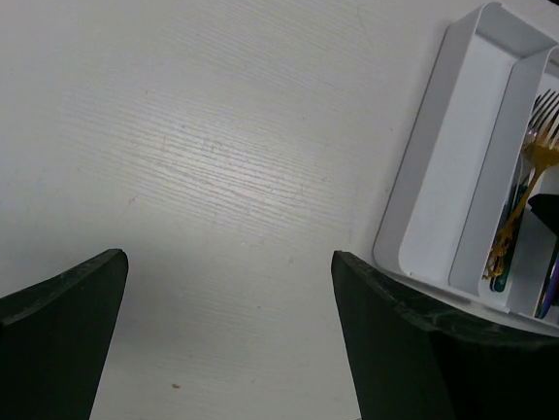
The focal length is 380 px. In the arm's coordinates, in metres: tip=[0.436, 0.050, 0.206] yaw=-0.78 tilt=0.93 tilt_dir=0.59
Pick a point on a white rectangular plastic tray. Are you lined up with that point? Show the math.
White rectangular plastic tray: at (497, 61)
Where the gripper would land, going straight down: (182, 240)
Error right in the image ≈ 0.327 m
Error up in the image ≈ 0.186 m
Image right, in the arm's axes = (cos(yaw), sin(yaw)) = (cos(-0.78), sin(-0.78)) = (0.711, -0.703)
Image up, in the arm's axes = (-sin(yaw), cos(yaw)) = (0.703, 0.711)
Move = error right × image right + error up × image up = 0.327 × (0.711, -0.703) + 0.186 × (0.703, 0.711) = (0.363, -0.098) m
Goal = tip + move = (0.436, 0.050) + (0.363, -0.098) = (0.799, -0.048) m
Length of the move = √(0.363² + (-0.098)²) = 0.376 m
Lined up (within 0.02 m)? 0.376 ≥ 0.02, so no
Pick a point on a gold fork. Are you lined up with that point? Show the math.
Gold fork: at (541, 150)
Where the gripper would land, going straight down: (182, 240)
Error right in the image ≈ 0.363 m
Error up in the image ≈ 0.090 m
Image right, in the arm's axes = (cos(yaw), sin(yaw)) = (cos(-0.78), sin(-0.78)) = (0.711, -0.703)
Image up, in the arm's axes = (-sin(yaw), cos(yaw)) = (0.703, 0.711)
Move = error right × image right + error up × image up = 0.363 × (0.711, -0.703) + 0.090 × (0.703, 0.711) = (0.321, -0.191) m
Goal = tip + move = (0.436, 0.050) + (0.321, -0.191) = (0.757, -0.141) m
Length of the move = √(0.321² + (-0.191)²) = 0.374 m
Lined up (within 0.02 m)? 0.374 ≥ 0.02, so no
